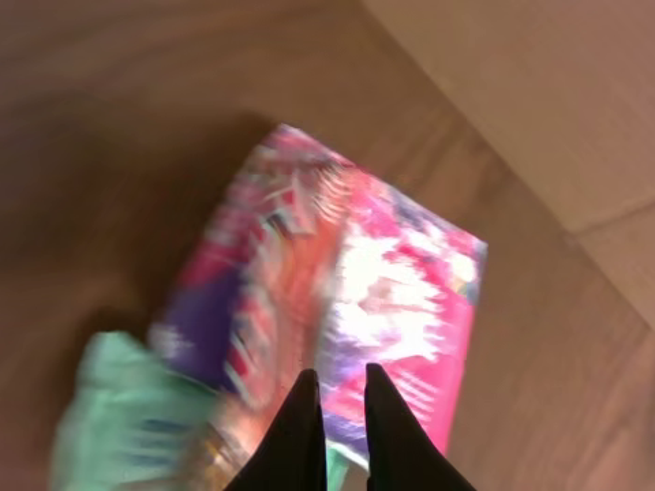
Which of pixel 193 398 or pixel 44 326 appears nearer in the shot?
pixel 193 398

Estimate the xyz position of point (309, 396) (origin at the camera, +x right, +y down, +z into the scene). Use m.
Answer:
(-0.003, 0.027, 0.078)

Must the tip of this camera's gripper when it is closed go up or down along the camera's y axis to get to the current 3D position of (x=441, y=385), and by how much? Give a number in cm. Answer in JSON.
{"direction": "down", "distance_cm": 2.8}

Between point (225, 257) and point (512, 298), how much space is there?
21.2 centimetres

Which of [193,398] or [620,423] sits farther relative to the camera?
[620,423]

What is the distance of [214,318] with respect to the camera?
178mm

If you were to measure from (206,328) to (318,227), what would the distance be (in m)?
0.061

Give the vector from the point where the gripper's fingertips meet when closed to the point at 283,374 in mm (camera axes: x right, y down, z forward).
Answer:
(-18, 16, 79)

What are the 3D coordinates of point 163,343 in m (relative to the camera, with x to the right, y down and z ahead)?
(-0.065, 0.039, 0.176)

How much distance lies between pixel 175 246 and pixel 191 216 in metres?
0.019

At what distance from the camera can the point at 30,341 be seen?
0.195 m

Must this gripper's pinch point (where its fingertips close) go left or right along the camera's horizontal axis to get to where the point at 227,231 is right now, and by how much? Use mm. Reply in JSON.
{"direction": "left", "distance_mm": 44}

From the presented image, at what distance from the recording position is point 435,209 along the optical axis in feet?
1.003

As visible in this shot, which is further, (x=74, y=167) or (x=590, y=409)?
(x=590, y=409)

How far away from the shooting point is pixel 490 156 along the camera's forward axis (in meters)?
0.345

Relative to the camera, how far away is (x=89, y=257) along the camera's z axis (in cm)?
21.4

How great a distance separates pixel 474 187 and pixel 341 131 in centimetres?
10.9

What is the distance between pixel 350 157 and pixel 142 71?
0.441ft

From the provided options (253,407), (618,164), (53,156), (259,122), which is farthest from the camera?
(618,164)

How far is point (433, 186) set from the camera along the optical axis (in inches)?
12.28

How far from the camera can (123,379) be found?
0.175 metres

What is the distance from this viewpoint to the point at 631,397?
320 millimetres

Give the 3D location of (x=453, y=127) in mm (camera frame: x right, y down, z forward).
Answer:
(97, -91, 339)

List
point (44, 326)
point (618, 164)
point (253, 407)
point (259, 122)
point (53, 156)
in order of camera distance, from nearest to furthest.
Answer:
point (253, 407) < point (44, 326) < point (53, 156) < point (259, 122) < point (618, 164)

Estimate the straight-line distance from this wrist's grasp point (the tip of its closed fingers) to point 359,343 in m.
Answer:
0.094

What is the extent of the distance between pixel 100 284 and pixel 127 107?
3.99 inches

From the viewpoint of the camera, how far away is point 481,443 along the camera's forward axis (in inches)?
10.31
